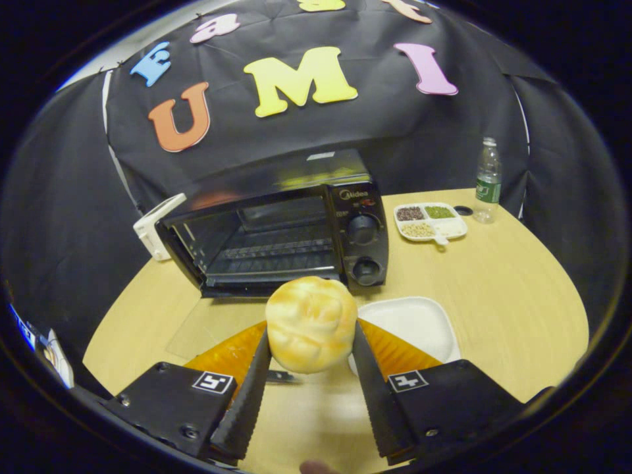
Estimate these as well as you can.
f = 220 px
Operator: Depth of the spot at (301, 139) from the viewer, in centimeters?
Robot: 64.6 cm.
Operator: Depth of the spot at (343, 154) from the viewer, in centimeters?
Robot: 37.2 cm.
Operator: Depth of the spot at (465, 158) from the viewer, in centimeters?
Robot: 57.9 cm.
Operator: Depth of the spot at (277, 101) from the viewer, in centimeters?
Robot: 57.2 cm.
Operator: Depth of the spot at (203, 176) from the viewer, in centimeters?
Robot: 71.8 cm.
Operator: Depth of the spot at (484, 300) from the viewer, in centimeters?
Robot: 23.5 cm.
